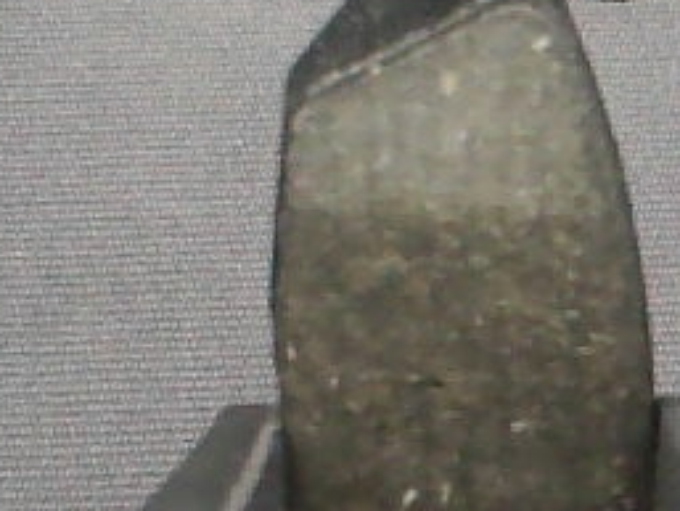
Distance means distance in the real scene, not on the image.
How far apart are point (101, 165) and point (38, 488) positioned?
0.266ft

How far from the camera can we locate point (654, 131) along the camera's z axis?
0.329 m

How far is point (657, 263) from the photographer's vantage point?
0.317 m

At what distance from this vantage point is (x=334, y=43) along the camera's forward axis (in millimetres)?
121

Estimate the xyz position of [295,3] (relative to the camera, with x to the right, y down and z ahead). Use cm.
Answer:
(-1.2, -6.8, 35.3)

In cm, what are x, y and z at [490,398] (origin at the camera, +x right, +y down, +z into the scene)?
(1.3, 1.3, 11.6)

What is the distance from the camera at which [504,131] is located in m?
0.116

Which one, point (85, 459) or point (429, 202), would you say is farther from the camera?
point (85, 459)

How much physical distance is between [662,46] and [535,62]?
23.6 centimetres

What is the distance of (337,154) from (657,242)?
0.708 ft

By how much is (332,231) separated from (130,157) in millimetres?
229

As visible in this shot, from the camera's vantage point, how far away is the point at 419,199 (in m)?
0.116

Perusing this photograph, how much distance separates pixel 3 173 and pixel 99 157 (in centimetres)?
2.4

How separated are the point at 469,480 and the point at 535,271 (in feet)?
0.064

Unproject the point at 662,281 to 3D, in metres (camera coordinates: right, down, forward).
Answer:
(0.079, 0.007, 0.315)

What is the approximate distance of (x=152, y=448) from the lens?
309 mm

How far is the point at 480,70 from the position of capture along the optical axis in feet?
0.383

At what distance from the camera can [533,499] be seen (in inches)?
4.58

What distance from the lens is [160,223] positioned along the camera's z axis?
1.085ft

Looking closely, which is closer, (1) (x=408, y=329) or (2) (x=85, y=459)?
(1) (x=408, y=329)
